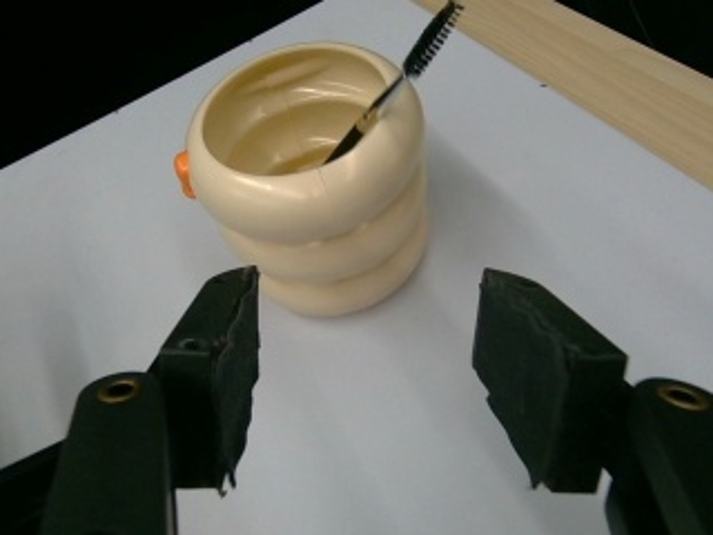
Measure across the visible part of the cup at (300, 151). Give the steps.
Real size ~ 12.6 cm
Opposite edges: (300, 45), (300, 310)
Size in the image = 310 - 45 = 265 px
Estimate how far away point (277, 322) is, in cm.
26.3
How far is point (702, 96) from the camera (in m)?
0.32
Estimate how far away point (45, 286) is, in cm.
31.2
